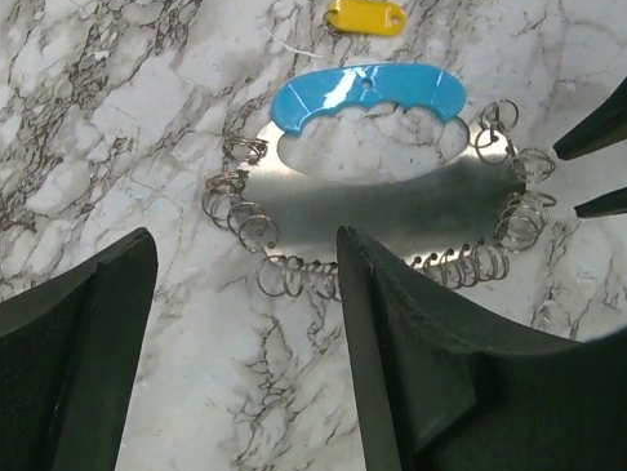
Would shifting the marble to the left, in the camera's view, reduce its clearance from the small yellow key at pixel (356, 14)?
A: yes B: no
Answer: B
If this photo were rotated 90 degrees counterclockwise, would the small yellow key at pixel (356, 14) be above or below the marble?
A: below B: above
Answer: B
